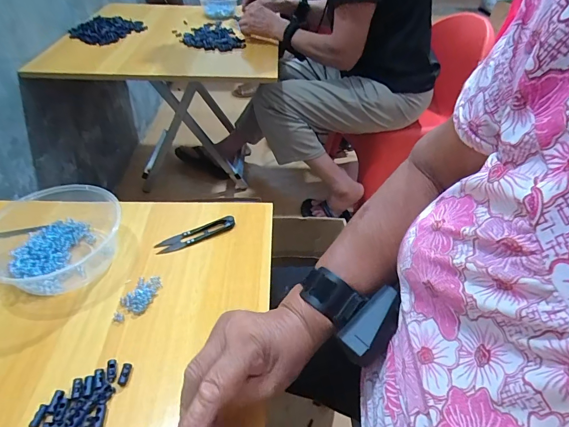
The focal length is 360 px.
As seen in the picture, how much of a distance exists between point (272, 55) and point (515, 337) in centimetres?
101.5

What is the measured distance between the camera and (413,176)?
348 mm

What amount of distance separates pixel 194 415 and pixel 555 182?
0.852 ft

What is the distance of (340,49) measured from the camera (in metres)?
0.896

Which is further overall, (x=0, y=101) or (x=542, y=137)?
(x=0, y=101)

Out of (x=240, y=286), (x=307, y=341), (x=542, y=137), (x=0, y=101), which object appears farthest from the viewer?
(x=0, y=101)

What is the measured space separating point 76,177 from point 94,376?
2.838 ft

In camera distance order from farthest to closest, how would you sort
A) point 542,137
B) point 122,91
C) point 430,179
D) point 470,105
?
point 122,91
point 430,179
point 470,105
point 542,137

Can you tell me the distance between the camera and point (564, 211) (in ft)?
0.534

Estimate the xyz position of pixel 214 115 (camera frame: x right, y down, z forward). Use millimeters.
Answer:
(-248, -348, 1291)

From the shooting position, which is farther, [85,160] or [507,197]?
[85,160]

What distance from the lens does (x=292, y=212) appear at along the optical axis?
4.095 feet

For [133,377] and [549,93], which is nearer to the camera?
[549,93]

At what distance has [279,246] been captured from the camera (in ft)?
2.952

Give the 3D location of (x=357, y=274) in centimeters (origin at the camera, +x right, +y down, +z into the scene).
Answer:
(6.9, 5.8, 34.4)

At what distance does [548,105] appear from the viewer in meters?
0.194

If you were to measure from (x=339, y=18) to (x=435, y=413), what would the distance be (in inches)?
32.25

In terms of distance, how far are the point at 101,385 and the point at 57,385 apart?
1.56 inches

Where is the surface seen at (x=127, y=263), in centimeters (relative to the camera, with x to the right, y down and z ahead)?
(-18.8, 6.0, 44.0)

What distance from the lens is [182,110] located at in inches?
42.35

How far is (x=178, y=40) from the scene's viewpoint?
3.160ft

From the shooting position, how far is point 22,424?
315 millimetres

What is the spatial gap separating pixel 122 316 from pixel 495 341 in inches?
13.67
